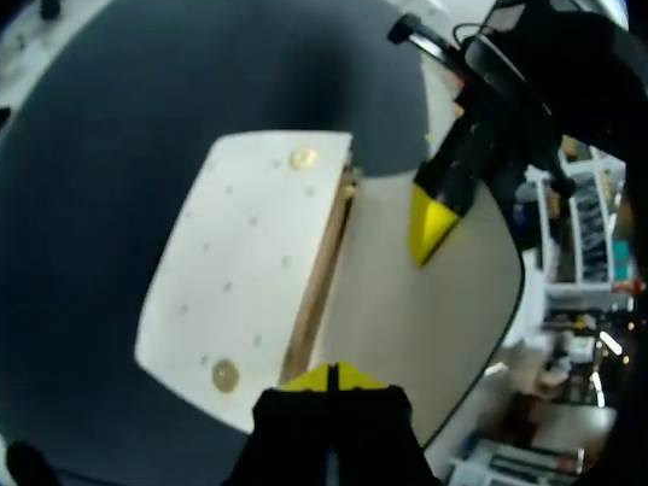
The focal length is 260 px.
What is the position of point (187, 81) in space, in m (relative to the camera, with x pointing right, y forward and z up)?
(-0.162, 0.230, 0.196)

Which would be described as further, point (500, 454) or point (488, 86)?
point (500, 454)

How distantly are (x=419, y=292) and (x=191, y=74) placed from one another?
1.090 ft

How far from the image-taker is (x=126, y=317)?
0.180 metres

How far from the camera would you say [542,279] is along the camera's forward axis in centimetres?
111.7

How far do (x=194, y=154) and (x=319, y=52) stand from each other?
0.926 feet

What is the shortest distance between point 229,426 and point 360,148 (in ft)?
1.330

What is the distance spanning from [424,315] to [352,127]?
1.066 feet

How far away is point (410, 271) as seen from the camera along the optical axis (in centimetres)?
14.0

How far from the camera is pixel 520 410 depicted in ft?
7.906

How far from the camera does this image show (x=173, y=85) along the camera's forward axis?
22.0 centimetres

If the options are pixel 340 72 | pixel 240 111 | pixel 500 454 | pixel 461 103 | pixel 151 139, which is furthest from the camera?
pixel 500 454

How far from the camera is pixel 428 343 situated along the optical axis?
0.355ft

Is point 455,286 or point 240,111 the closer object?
point 455,286

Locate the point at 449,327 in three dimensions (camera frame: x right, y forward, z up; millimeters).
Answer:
(57, 102, -37)

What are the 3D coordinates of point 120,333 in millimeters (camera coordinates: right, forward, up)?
(-193, 174, -79)

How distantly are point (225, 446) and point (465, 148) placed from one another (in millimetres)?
345

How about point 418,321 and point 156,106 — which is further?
point 156,106

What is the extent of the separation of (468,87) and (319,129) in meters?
0.254

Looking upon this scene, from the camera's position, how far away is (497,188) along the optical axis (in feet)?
0.390

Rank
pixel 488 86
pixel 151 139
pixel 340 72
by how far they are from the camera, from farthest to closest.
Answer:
pixel 340 72, pixel 151 139, pixel 488 86

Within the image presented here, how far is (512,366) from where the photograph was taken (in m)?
2.617

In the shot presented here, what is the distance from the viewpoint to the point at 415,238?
13.4cm
